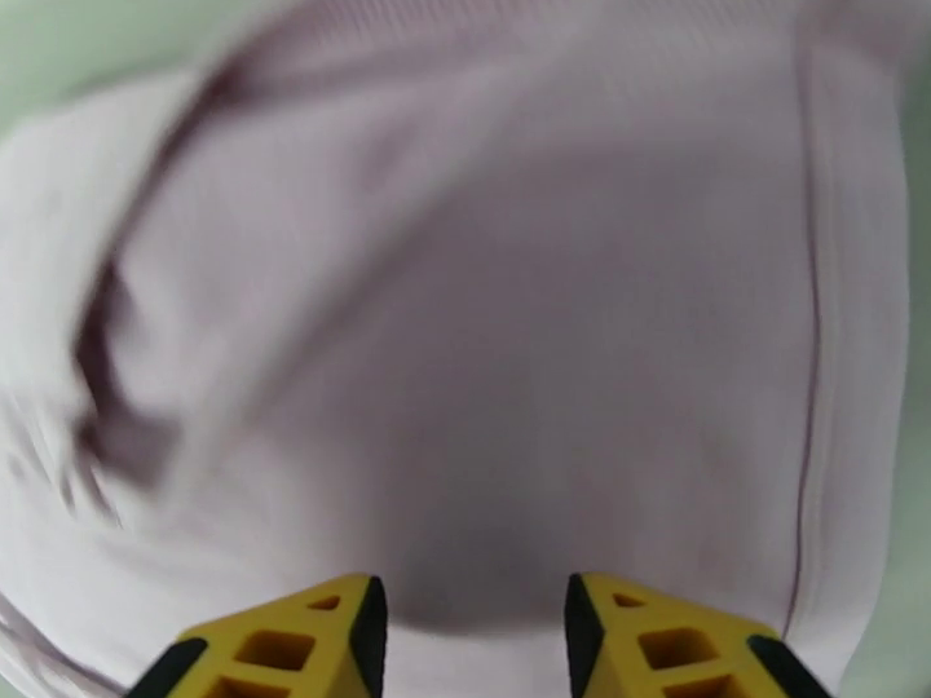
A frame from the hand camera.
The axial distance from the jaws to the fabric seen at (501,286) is 1.1 inches.
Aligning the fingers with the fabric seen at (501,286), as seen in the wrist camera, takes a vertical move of 1.9 inches up.
